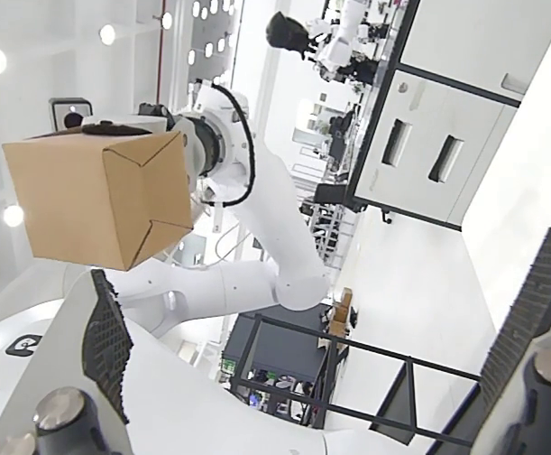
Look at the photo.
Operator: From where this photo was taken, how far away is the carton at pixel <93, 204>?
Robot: 27.1 cm
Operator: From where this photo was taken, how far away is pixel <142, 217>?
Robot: 29.5 cm
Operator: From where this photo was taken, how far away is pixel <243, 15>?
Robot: 639.1 cm
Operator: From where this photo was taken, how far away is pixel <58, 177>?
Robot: 27.3 cm
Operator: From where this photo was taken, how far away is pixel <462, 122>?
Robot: 101.5 cm
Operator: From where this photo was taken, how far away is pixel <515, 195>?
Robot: 62.8 cm
